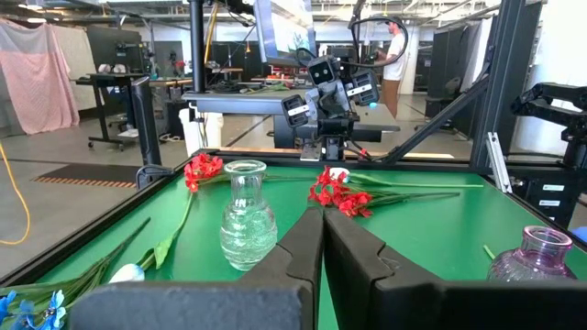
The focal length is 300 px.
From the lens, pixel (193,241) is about seventeen inches away.
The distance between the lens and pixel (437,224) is twenty inches.
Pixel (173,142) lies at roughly one hundred sixty-seven inches from the camera.
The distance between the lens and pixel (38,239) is seventy-eight inches.
